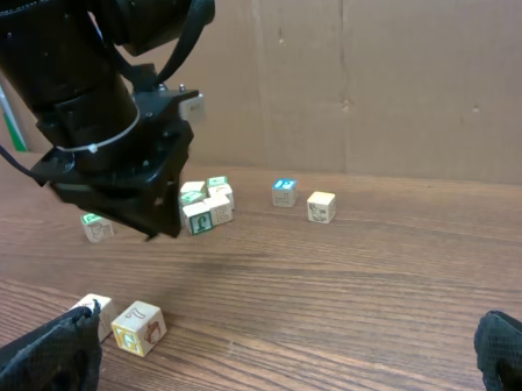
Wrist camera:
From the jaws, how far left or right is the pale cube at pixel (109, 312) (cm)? 17 centimeters left
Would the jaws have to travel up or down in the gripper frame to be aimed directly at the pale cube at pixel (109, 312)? Down
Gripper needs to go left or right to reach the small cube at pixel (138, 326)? Left
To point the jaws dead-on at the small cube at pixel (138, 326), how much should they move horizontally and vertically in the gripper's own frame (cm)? 13 centimeters left, 16 centimeters down
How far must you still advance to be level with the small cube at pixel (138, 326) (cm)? ~17 centimeters
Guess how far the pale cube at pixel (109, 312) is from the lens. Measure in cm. ~35 centimeters
